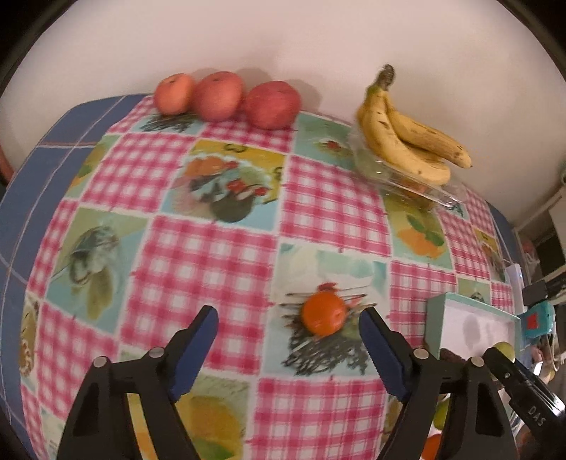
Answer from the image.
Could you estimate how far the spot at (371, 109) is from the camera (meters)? About 0.195 meters from the camera.
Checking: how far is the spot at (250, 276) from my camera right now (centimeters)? The camera is 18.0 centimeters from the spot at (250, 276).
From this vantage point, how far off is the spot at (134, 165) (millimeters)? 198 millimeters, roughly.
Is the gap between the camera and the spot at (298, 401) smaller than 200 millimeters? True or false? true
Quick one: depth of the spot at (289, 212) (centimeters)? Depth: 21.2 centimeters.
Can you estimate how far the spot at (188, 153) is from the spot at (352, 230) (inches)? I get 8.1 inches.
